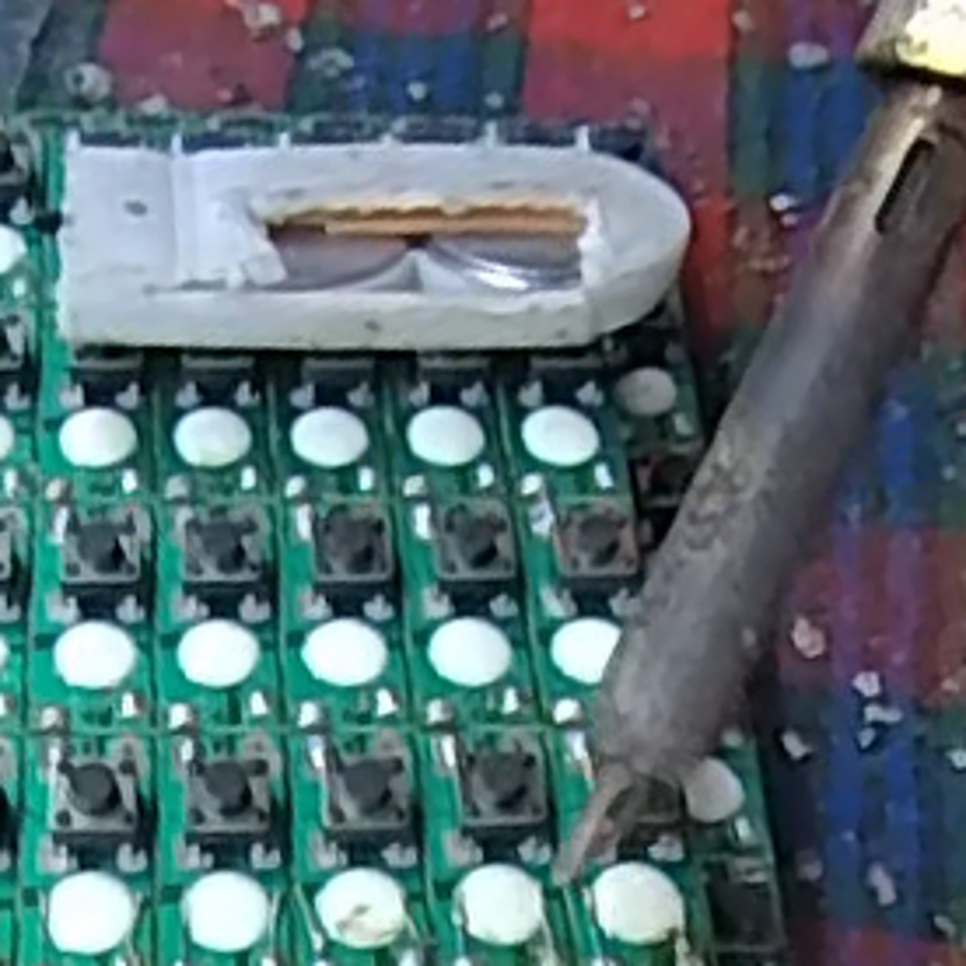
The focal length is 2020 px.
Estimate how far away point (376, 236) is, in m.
0.162
